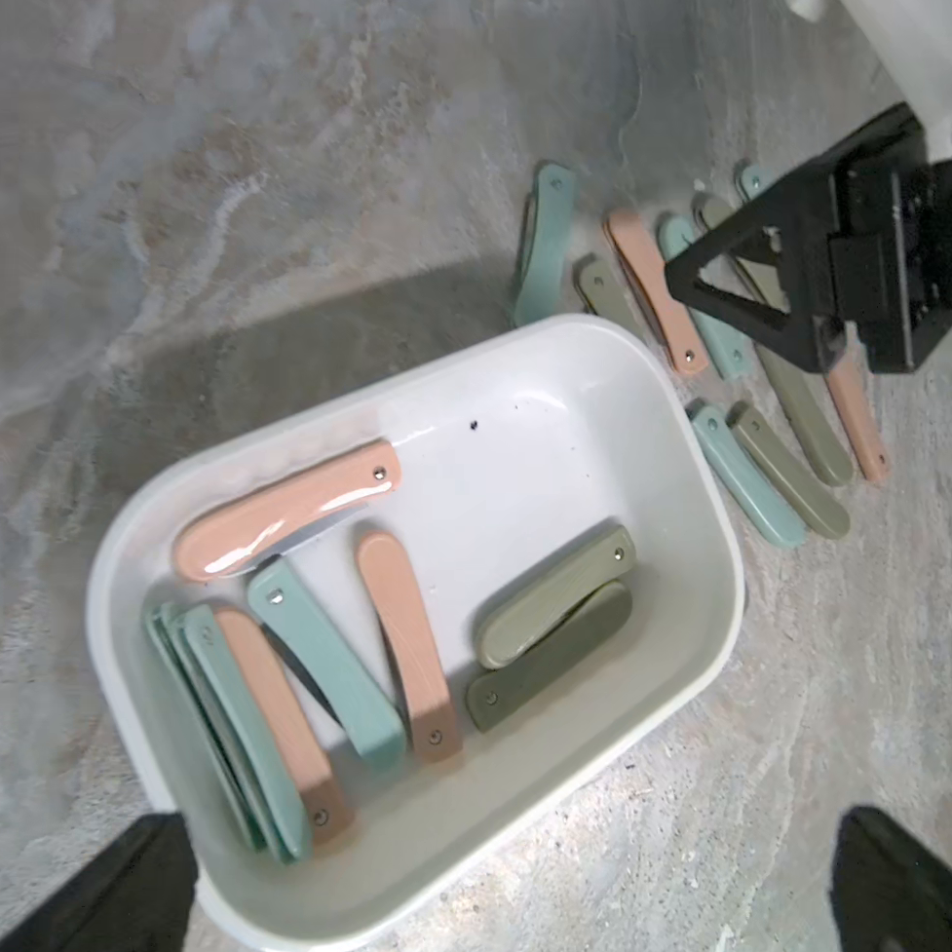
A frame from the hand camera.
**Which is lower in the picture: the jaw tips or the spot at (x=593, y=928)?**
the spot at (x=593, y=928)

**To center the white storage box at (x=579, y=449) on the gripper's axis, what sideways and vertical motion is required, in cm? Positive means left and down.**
[-4.0, 6.1]

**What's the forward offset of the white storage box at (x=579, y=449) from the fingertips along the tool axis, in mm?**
253

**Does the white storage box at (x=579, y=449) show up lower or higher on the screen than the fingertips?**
higher

